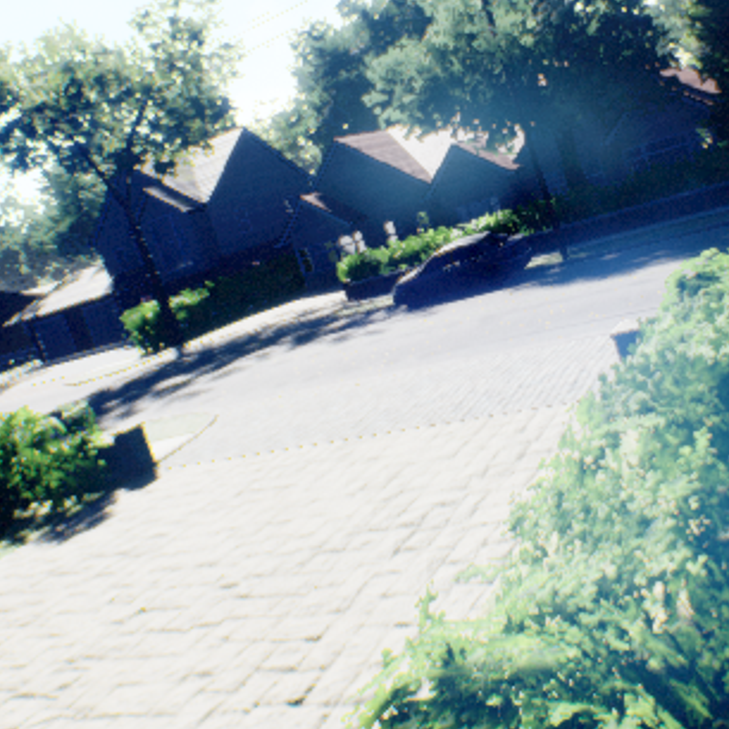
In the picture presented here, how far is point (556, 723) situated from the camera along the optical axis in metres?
2.74

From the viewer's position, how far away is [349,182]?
42613mm

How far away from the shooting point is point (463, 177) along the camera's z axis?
37.4m

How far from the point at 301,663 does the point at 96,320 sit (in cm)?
5364

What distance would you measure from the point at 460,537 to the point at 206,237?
4320 cm

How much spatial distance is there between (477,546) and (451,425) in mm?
4191

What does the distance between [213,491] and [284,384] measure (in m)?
6.89

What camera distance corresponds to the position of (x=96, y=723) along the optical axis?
8.10 m

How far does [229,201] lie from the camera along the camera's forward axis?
50.4 meters

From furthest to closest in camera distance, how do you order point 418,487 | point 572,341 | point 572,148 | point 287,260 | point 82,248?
point 82,248 > point 287,260 > point 572,148 > point 572,341 > point 418,487

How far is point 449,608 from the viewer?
734 centimetres

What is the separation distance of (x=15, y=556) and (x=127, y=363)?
25581 millimetres

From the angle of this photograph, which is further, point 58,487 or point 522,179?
point 522,179

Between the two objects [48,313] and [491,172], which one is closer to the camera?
[491,172]

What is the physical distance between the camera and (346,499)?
11.0m

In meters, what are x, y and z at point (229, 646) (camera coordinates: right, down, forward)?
(-1.19, 2.63, 8.41)

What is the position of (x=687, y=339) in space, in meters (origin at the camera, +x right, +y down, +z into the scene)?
(2.88, -0.21, 6.49)

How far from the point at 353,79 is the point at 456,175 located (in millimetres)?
44879

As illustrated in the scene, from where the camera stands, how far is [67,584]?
39.6 ft

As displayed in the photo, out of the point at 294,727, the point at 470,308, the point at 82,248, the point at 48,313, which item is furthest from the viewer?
the point at 82,248

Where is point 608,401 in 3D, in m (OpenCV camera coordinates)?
(1.92, 0.28, 5.87)

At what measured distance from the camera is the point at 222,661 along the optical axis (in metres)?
8.20

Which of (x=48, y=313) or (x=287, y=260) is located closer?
(x=287, y=260)
